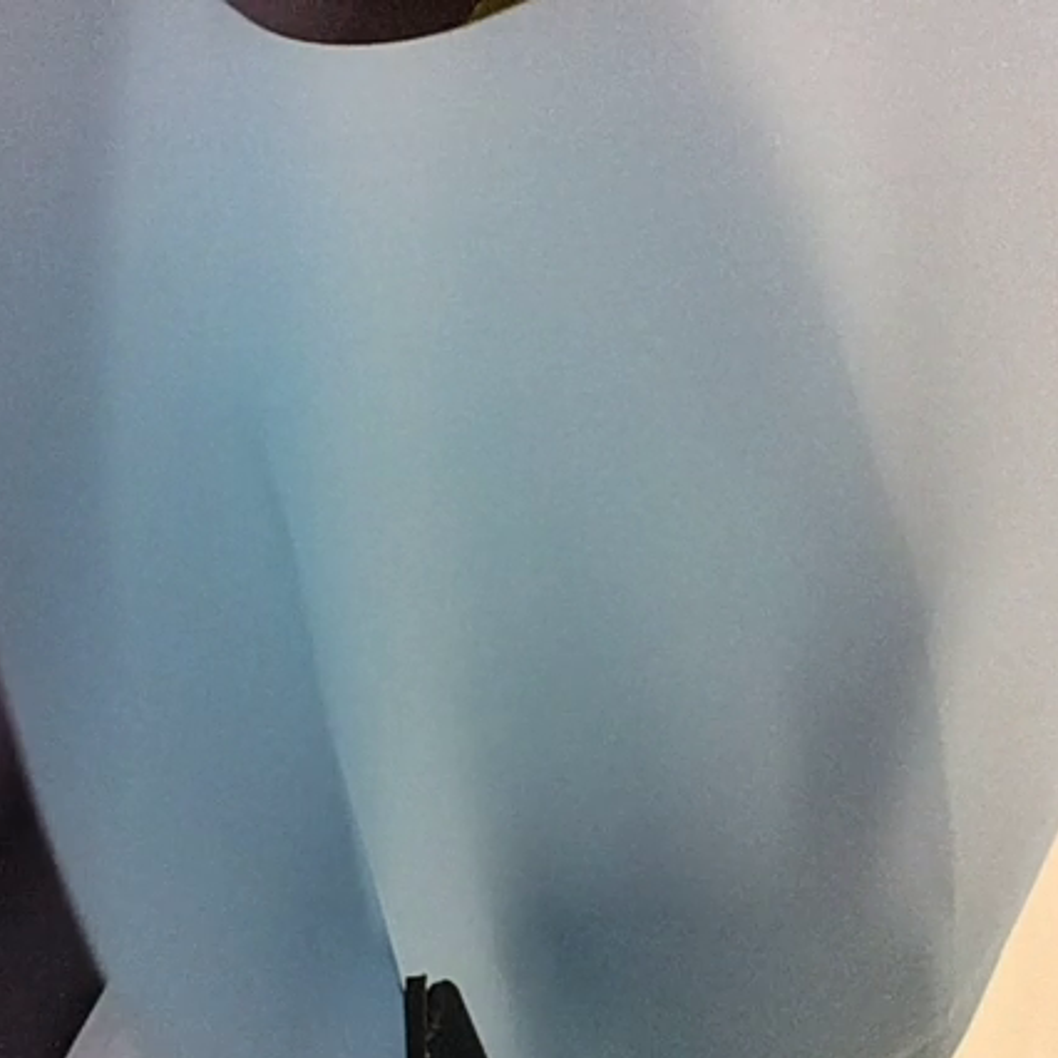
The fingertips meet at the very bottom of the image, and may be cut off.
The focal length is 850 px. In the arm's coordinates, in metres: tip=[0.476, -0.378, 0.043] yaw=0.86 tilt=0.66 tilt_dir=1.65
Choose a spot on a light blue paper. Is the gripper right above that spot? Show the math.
Light blue paper: at (562, 458)
Spot straight below the gripper: (311, 919)
Error right in the image ≈ 0.038 m
Error up in the image ≈ 0.071 m
Image right, in the arm's axes = (cos(yaw), sin(yaw)) = (cos(0.86), sin(0.86)) = (0.652, 0.758)
Image up, in the arm's axes = (-sin(yaw), cos(yaw)) = (-0.758, 0.652)
Move = error right × image right + error up × image up = 0.038 × (0.652, 0.758) + 0.071 × (-0.758, 0.652) = (-0.029, 0.075) m
Target = tip + move = (0.476, -0.378) + (-0.029, 0.075) = (0.447, -0.303) m
Length of the move = √((-0.029)² + 0.075²) = 0.080 m
Lined up (within 0.02 m)? 0.080 ≥ 0.02, so no
